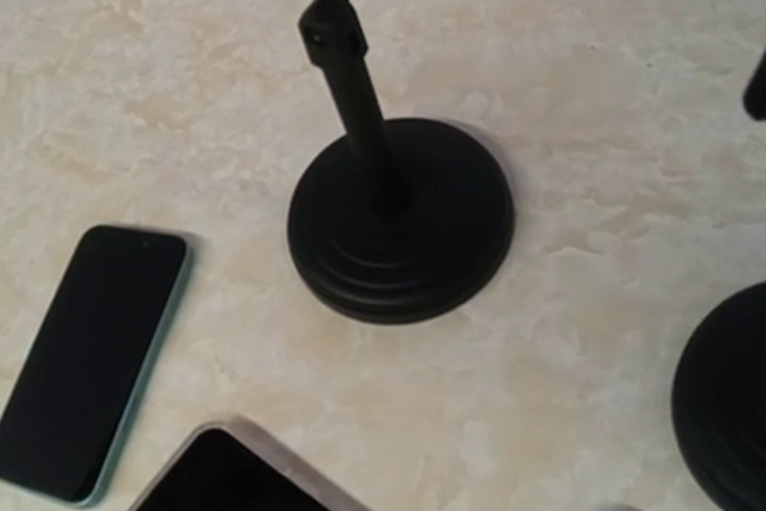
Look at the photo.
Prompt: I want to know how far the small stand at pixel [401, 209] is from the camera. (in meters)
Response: 0.412

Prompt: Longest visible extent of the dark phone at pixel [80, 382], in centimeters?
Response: 14.4

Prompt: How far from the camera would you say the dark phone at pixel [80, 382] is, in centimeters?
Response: 41.4

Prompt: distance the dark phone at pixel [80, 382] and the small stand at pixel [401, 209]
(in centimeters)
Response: 18.0

